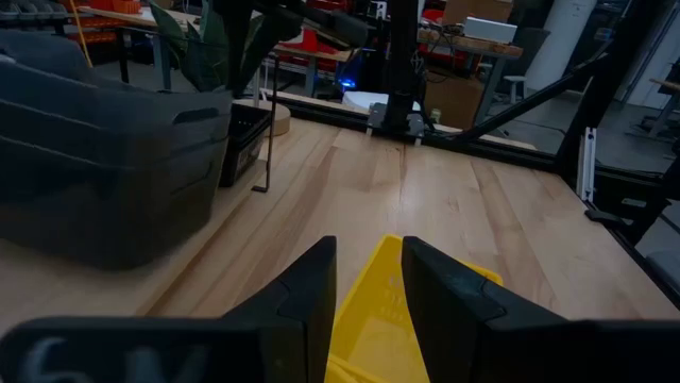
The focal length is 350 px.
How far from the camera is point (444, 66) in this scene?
275.8 cm

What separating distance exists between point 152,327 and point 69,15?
15.986 ft

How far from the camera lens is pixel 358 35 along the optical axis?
29.9cm

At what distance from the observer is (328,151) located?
66.9 cm

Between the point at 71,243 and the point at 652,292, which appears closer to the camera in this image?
the point at 71,243

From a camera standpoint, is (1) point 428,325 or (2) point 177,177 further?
(2) point 177,177

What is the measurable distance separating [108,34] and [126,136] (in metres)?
4.403

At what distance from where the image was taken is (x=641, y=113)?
4591mm

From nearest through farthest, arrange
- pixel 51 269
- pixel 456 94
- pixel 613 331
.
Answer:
pixel 613 331
pixel 51 269
pixel 456 94

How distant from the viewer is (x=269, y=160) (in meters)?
0.457

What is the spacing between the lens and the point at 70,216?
25.1cm

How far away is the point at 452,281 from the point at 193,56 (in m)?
0.479

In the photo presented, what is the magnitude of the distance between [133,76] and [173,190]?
13.495 ft

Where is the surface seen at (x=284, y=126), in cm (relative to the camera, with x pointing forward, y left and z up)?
(69.9, 11.9, 14.0)

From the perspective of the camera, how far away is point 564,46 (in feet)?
14.293

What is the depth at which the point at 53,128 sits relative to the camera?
21.4 centimetres

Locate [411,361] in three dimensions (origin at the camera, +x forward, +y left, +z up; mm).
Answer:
(290, -58, -141)
